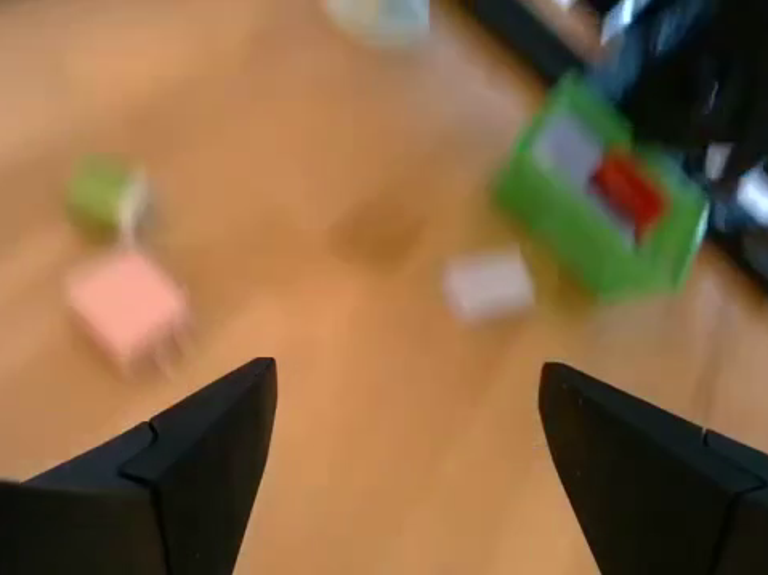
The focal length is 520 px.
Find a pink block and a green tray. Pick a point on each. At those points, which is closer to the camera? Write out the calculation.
Pink block: pixel (125, 300), depth ~ 23.6 cm
Green tray: pixel (626, 269), depth ~ 35.9 cm
Compare the depths: 23.6 < 35.9
Closer: pink block
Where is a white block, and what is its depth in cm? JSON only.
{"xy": [489, 289], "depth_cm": 34.0}
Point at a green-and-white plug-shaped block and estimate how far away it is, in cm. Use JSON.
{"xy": [108, 193], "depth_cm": 25.2}
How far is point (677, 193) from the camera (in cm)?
41.0
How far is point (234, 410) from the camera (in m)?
0.082
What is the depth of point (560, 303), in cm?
38.3
